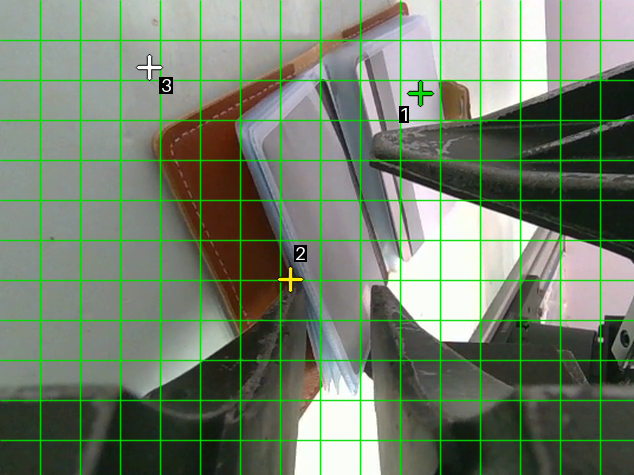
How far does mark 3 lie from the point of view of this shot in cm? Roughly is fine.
12

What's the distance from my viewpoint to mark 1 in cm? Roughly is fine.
21

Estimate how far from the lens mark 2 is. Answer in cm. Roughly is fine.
16

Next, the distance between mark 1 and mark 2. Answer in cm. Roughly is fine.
10

